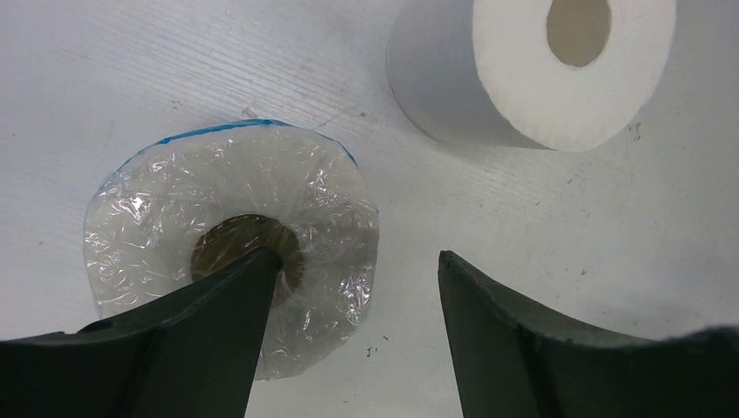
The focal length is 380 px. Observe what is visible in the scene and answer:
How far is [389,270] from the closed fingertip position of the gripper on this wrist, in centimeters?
13.3

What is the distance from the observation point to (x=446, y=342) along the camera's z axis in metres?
0.307

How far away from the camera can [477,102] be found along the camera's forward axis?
17.0 centimetres

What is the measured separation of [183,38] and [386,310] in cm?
22.2

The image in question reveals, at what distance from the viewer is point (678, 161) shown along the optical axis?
334 mm

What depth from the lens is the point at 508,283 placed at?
1.021ft

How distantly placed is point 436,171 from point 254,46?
0.474ft

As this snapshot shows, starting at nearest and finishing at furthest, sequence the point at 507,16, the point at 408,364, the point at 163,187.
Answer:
the point at 163,187 < the point at 507,16 < the point at 408,364

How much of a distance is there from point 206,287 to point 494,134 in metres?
0.149

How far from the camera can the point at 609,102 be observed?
178 mm

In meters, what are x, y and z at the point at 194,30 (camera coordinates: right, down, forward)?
(-0.099, -0.105, 0.213)

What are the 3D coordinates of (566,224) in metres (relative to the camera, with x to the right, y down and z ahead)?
(0.167, 0.009, 0.315)

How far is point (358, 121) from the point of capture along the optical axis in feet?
0.819

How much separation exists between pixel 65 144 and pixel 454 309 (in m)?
0.226

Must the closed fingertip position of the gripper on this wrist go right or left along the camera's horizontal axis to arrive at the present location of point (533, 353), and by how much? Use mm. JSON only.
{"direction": "right", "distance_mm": 33}

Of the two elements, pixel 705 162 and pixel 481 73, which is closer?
pixel 481 73

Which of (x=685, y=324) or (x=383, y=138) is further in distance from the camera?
(x=685, y=324)

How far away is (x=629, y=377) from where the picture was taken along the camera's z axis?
0.044m

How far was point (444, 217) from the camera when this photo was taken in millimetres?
282

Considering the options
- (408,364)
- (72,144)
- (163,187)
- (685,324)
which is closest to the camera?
(163,187)

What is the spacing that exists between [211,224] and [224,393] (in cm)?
6.0

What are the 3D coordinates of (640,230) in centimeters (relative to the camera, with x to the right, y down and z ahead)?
(24.9, 1.5, 34.0)

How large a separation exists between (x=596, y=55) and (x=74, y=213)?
0.289 meters

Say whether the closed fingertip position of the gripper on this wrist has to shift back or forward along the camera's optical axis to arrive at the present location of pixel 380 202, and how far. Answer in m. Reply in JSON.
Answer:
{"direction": "forward", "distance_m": 0.116}

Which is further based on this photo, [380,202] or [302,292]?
[380,202]

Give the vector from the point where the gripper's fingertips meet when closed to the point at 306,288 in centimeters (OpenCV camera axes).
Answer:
(-1.9, 1.3, 0.0)

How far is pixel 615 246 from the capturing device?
33.5cm
